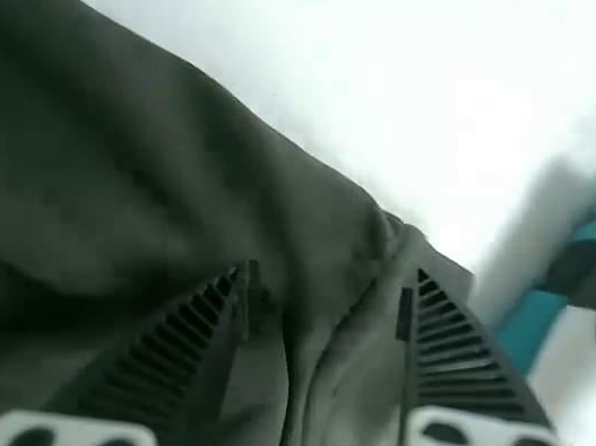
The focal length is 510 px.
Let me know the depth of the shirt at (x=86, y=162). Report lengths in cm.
13.7 centimetres

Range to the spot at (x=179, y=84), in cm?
13.5 centimetres

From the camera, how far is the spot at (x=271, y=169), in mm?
143 millimetres

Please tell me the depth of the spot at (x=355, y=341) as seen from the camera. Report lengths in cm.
15.5 centimetres

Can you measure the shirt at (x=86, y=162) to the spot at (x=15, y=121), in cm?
2.1 centimetres

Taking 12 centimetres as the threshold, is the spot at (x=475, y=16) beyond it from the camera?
yep

